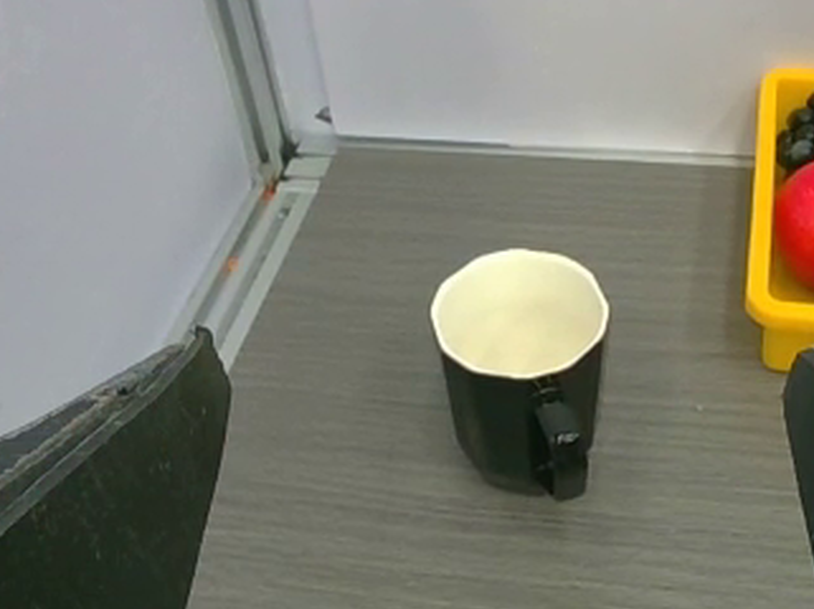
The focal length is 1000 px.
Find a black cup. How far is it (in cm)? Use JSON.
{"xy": [518, 320], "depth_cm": 50.3}
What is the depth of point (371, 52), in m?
0.738
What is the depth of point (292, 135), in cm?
79.2
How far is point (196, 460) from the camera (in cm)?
13.5
